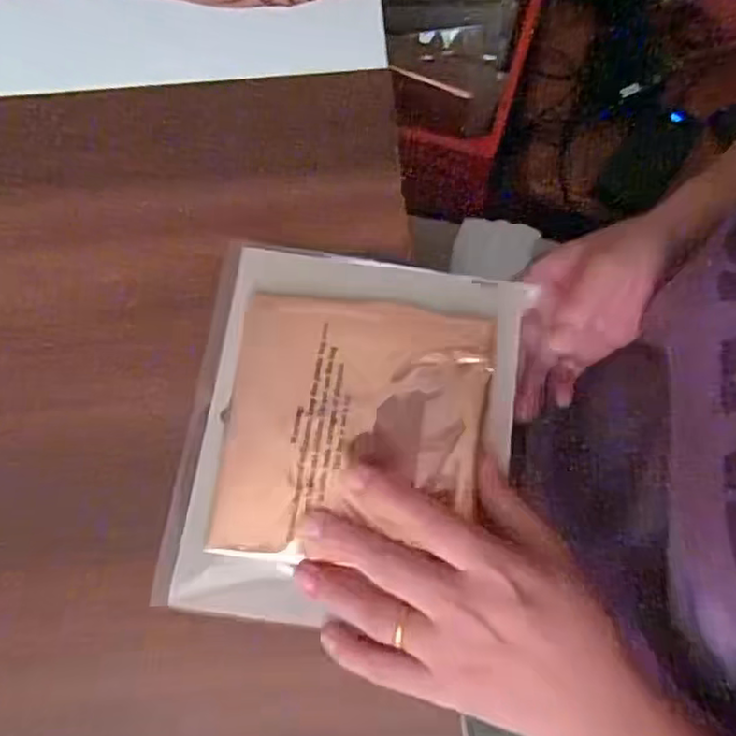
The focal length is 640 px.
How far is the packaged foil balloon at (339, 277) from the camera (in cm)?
34.3
